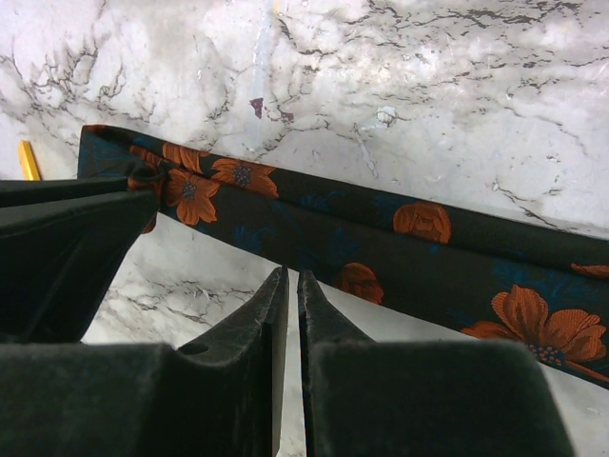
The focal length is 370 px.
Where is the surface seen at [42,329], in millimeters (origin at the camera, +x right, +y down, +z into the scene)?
(-107, 40, 148)

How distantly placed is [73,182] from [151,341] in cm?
13.6

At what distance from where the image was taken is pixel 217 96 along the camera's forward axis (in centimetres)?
18.3

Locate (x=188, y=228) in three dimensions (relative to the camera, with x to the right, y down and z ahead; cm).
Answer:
(-6.8, -0.2, 21.4)

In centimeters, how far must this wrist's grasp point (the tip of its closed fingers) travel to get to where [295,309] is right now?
4.7

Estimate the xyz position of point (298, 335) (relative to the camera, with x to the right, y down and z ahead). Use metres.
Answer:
(-0.005, 0.054, 0.193)

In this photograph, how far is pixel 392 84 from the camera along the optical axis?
143 millimetres

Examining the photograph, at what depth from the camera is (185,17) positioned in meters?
0.18

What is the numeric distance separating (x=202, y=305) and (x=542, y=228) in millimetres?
179

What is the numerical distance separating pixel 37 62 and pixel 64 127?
46 mm

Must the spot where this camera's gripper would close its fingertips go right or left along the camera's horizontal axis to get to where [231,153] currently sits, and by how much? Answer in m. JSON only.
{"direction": "left", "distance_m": 0.032}

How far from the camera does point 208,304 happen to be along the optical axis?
0.724 ft

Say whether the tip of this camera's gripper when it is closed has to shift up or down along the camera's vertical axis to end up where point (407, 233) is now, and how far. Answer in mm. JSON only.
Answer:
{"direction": "up", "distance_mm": 18}

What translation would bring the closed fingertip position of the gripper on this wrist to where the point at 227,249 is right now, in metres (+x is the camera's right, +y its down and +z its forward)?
(-0.038, -0.009, 0.054)

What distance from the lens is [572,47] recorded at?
11.4 cm

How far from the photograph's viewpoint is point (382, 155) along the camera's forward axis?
15.1 centimetres

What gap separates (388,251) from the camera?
0.15 metres

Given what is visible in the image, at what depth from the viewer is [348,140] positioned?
6.14 inches

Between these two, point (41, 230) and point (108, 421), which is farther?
point (41, 230)

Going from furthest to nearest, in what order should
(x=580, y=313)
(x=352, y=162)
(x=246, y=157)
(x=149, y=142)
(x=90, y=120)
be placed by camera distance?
(x=90, y=120)
(x=149, y=142)
(x=246, y=157)
(x=352, y=162)
(x=580, y=313)

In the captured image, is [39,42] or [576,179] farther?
[39,42]

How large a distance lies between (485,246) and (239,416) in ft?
0.35

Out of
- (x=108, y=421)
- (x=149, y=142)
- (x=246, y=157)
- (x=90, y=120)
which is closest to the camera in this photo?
(x=108, y=421)

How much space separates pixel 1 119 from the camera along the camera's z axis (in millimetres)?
287

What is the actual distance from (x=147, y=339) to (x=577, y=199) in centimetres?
26.0

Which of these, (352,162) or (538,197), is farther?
(352,162)

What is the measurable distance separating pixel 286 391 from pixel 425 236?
121 millimetres
